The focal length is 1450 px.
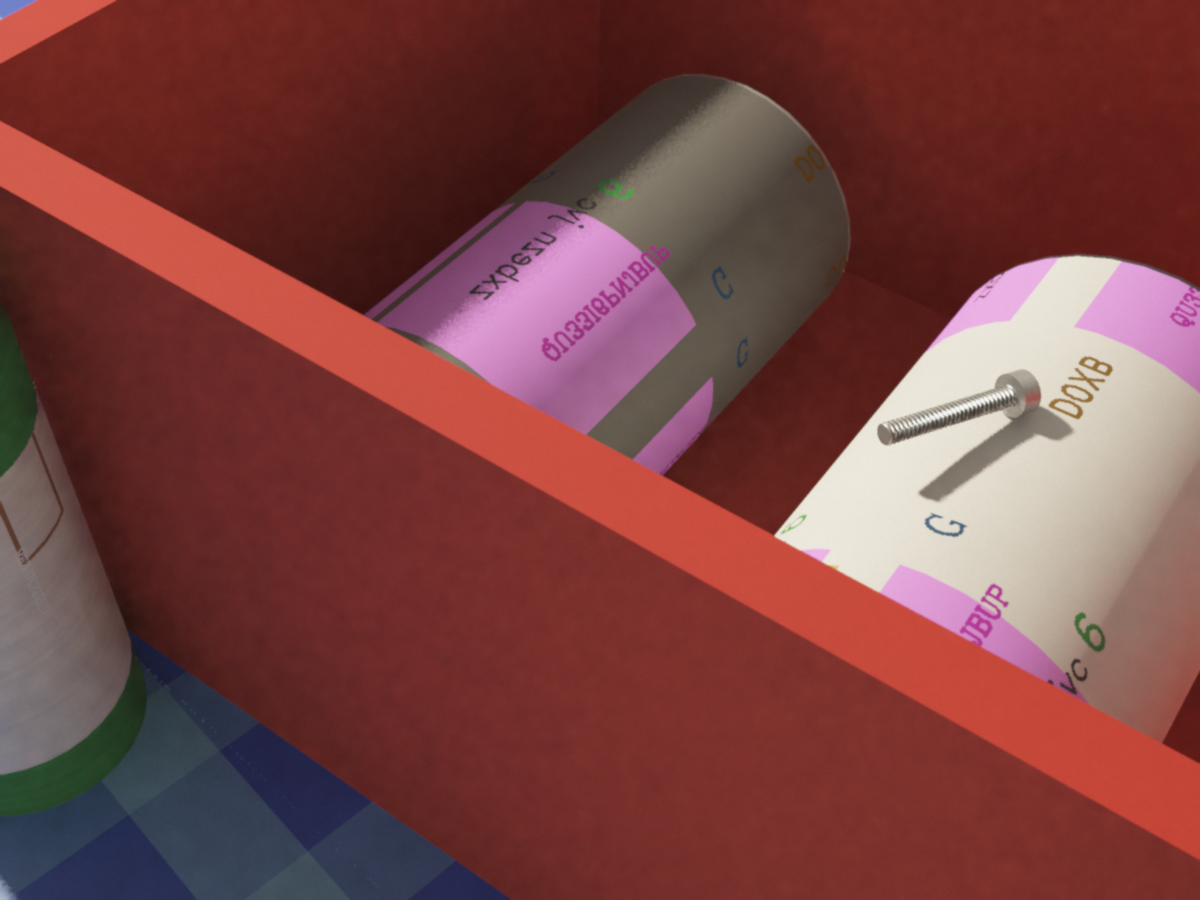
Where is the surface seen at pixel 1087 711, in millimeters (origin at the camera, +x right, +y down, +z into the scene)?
(52, 28, 155)

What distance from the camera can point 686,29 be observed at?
0.366 m

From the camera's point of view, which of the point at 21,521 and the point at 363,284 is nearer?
the point at 21,521

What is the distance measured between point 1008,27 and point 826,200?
0.053 meters

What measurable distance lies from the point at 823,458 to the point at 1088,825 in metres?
0.191

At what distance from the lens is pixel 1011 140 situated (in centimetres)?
32.9

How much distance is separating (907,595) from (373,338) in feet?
0.291

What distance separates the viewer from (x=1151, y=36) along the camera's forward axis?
29.5 centimetres

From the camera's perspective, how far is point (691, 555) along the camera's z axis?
0.551ft

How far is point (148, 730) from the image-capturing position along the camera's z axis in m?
0.288

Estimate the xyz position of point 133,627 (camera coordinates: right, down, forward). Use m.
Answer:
(-0.097, 0.037, 0.302)

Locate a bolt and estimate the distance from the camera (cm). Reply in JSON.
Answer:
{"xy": [1003, 398], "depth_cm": 24.0}

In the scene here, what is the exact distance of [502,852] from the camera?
0.254 metres

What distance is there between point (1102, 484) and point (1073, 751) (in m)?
0.095

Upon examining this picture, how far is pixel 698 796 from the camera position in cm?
19.8

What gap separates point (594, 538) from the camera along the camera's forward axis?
0.174m

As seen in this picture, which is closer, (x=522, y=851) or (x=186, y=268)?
(x=186, y=268)

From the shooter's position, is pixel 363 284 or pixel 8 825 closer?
pixel 8 825
